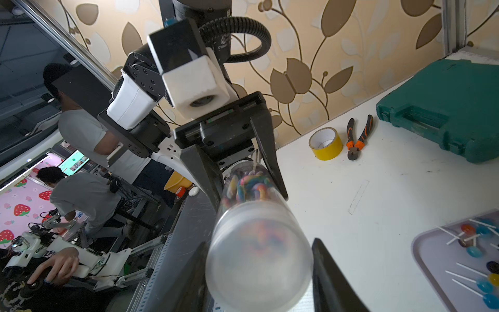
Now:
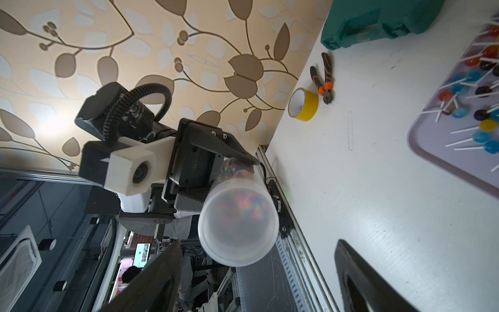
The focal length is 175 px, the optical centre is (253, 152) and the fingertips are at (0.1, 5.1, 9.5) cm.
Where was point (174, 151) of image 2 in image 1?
[226, 107]
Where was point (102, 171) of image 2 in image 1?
[176, 61]
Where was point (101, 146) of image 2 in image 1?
[199, 37]
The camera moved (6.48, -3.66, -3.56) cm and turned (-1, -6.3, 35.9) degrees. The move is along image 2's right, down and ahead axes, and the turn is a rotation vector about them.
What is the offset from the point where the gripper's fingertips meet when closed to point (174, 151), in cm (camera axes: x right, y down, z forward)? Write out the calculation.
In image 1: (226, 107)
Lens distortion: small
With the camera's turn undone = (226, 107) rotated by (1, 6.3, -35.9) degrees = (222, 123)
Disparity in x = 222 − 174 = 48 px
Pixels from centre = 222 − 253 = -31 px
Depth = (focal length × move right − pixels from centre × move ahead) / disparity = (175 × 6.48 − (-31) × (-3.56)) / 48 = (1134 − 110.36) / 48 = 1023.64 / 48 = 21.3 cm
Right of the camera = (x − centre x) × depth / focal length = (174 − 253) × 21.3 / 175 = -9.6 cm
Down from the camera = (y − centre y) × depth / focal length = (151 − 152) × 21.3 / 175 = -0.1 cm
Offset = (right, down, depth) − fingertips = (-9.6, -0.1, 21.3) − (0.1, 5.1, 9.5) = (-9.7, -5.2, 11.8) cm
Between the fingers? no
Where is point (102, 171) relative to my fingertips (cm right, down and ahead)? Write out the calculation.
In image 1: (176, 61)
Lens distortion: small
With the camera's turn undone = (176, 61) rotated by (1, 6.3, -35.9) degrees = (159, 116)
Disparity in x = 159 − 102 = 57 px
Pixels from centre = 159 − 253 = -94 px
Depth = (focal length × move right − pixels from centre × move ahead) / disparity = (175 × 6.48 − (-94) × (-3.56)) / 57 = (1134 − 334.64) / 57 = 799.36 / 57 = 14.0 cm
Right of the camera = (x − centre x) × depth / focal length = (102 − 253) × 14.0 / 175 = -12.1 cm
Down from the camera = (y − centre y) × depth / focal length = (171 − 152) × 14.0 / 175 = 1.5 cm
Offset = (right, down, depth) − fingertips = (-12.1, 1.5, 14.0) − (0.1, 5.1, 9.5) = (-12.2, -3.6, 4.5) cm
Between the fingers? no
